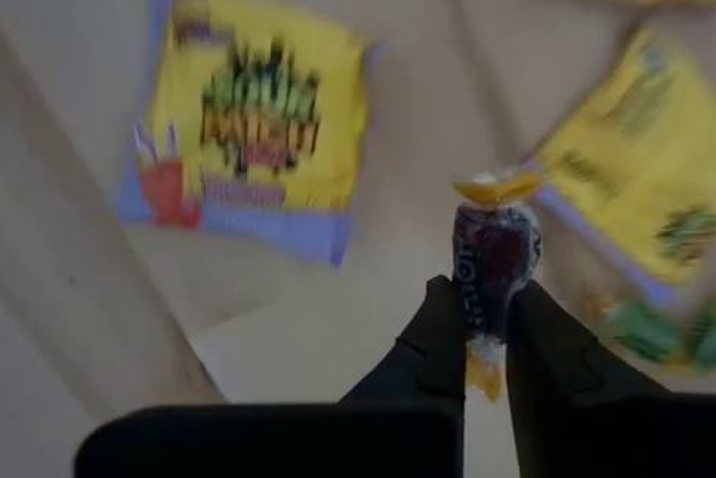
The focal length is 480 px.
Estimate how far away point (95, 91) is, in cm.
15.1
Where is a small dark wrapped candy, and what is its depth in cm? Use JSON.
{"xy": [491, 259], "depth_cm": 9.5}
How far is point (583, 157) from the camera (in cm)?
17.0
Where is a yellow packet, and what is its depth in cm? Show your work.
Location: (255, 116)
Opposite edges: (149, 100), (361, 139)
Size in the image = sqrt((361 - 149)^2 + (139 - 100)^2) = 216 px
Physical size ≈ 6.6 cm
Distance from the camera = focal length * physical size / size in the image = 480 * 6.6 / 216 = 14.7 cm
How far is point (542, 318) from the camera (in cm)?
8.1
